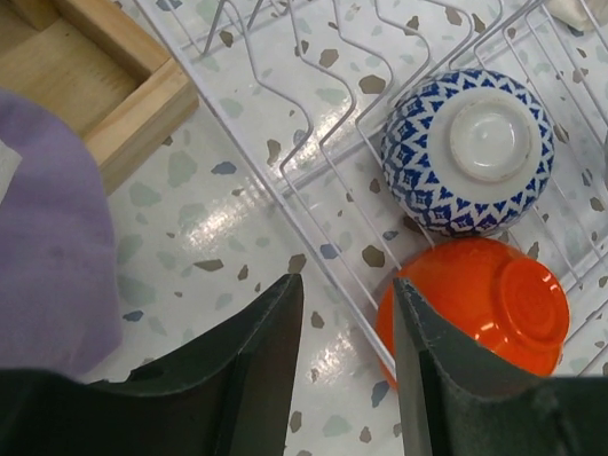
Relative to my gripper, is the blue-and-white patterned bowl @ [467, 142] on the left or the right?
right
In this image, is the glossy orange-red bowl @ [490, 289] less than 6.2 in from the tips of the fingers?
Yes
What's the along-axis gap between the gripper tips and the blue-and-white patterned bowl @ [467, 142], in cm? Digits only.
11.9
